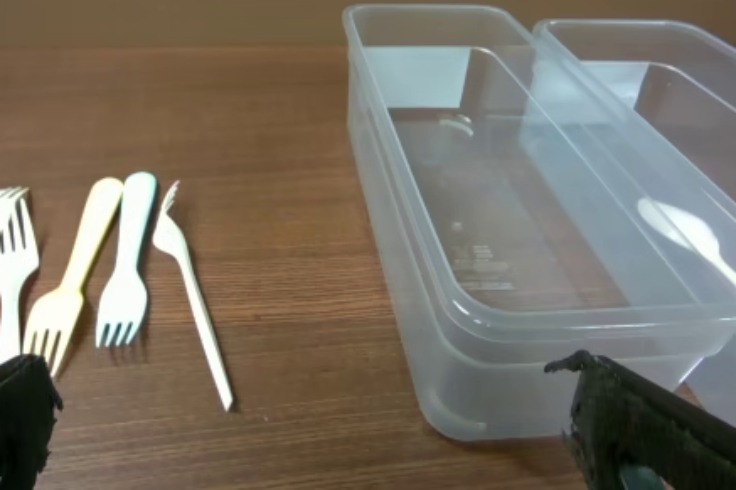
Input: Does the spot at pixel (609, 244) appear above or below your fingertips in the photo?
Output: above
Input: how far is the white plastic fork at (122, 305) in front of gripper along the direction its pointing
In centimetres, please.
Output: approx. 16.9 cm
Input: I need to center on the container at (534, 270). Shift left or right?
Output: right
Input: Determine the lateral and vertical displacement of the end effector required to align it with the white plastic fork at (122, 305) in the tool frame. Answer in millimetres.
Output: 106 mm to the left / 117 mm down
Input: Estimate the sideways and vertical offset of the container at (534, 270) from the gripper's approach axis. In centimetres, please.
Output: 13.6 cm to the right / 12.3 cm down
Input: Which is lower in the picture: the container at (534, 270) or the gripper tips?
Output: the gripper tips
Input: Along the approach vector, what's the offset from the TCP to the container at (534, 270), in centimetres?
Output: approx. 21.2 cm
